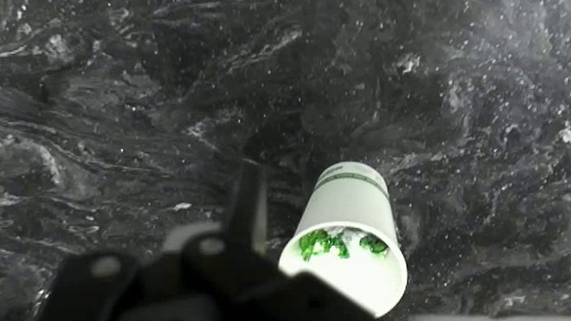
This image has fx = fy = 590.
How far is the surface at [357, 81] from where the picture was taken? The surface at [357, 81] sits 0.471 m from the camera.
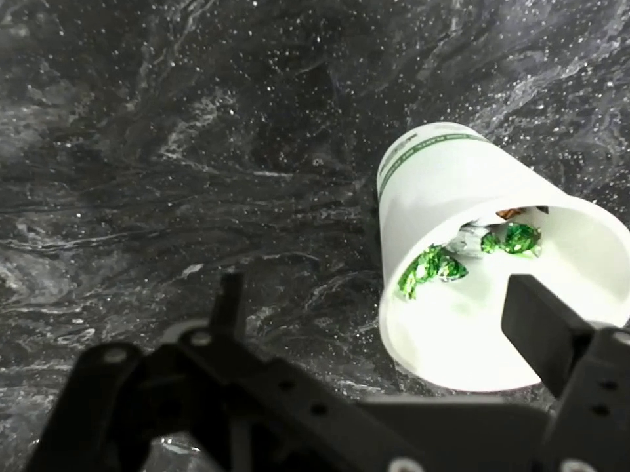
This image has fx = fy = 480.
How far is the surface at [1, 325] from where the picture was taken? The surface at [1, 325] sits 0.338 m from the camera.
